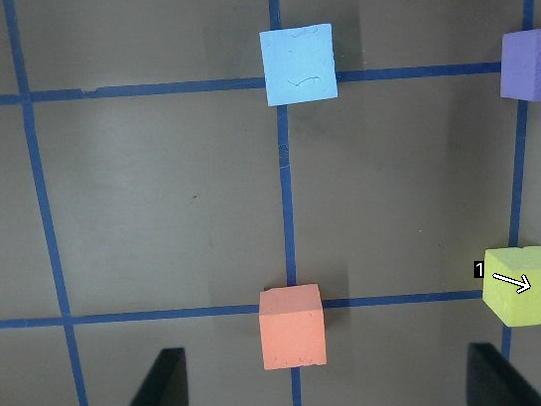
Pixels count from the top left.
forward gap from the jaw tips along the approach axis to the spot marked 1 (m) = 0.267
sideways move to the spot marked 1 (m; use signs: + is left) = -0.212
